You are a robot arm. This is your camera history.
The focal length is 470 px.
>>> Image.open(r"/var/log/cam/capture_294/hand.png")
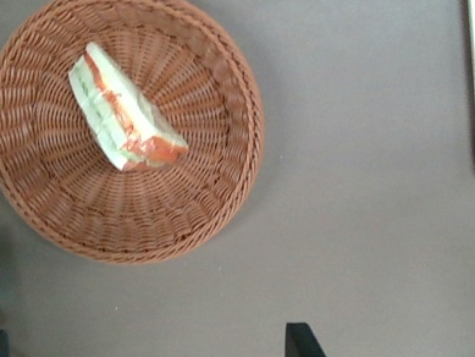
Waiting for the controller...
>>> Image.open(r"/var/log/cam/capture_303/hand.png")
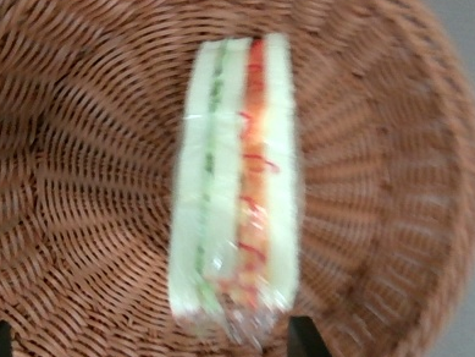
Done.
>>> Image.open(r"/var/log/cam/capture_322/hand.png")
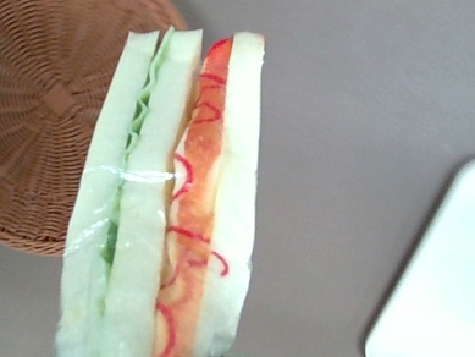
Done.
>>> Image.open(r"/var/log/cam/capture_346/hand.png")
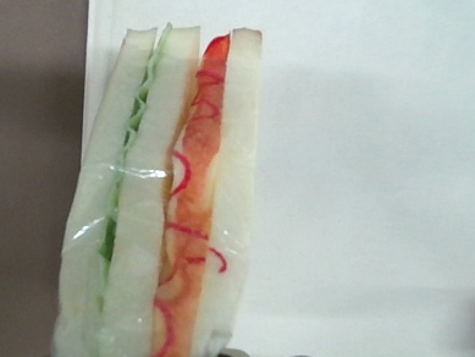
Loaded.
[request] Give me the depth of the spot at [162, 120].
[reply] 137 mm
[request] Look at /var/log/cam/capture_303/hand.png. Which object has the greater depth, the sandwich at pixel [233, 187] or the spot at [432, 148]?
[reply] the spot at [432, 148]
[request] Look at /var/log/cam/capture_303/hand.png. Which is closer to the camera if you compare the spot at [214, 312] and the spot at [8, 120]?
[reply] the spot at [214, 312]
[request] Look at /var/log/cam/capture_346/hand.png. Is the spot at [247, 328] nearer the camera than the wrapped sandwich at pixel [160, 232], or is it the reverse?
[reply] the wrapped sandwich at pixel [160, 232]
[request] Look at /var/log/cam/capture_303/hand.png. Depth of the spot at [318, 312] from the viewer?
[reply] 305 mm
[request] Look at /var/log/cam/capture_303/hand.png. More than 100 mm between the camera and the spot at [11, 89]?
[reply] yes
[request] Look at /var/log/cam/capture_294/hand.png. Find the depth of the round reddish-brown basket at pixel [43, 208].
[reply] 515 mm
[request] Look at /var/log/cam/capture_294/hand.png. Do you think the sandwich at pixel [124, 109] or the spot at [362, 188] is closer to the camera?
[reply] the sandwich at pixel [124, 109]
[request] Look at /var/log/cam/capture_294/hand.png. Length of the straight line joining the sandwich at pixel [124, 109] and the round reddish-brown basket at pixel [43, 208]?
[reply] 169 mm
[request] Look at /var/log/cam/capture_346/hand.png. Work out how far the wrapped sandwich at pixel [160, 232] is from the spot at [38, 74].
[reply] 181 mm
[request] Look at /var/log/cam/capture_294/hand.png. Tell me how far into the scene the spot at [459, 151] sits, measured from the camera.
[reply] 570 mm
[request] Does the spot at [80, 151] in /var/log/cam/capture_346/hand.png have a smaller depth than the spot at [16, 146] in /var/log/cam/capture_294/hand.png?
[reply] yes
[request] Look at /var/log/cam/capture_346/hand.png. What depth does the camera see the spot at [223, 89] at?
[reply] 141 mm
